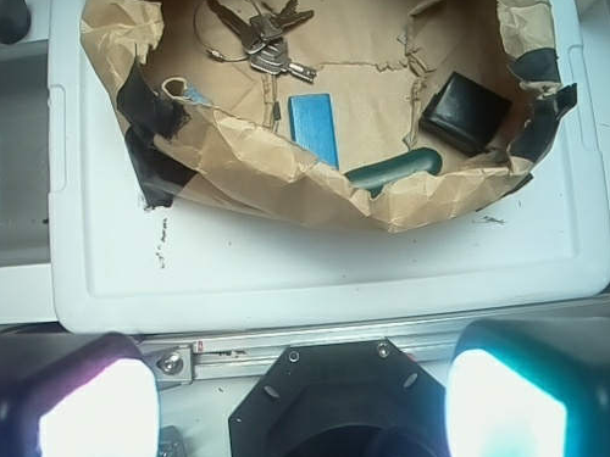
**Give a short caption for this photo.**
Small items in a torn paper bag

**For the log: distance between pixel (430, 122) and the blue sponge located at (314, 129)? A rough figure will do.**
It comes to 3 inches.

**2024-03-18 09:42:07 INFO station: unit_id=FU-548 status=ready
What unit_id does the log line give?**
FU-548

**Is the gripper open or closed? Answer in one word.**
Open

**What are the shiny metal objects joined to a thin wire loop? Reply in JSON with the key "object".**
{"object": "keys"}

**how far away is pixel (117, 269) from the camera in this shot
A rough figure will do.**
Pixel (117, 269) sits about 11 inches away.

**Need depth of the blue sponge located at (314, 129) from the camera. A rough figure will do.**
I'd say 11 inches.

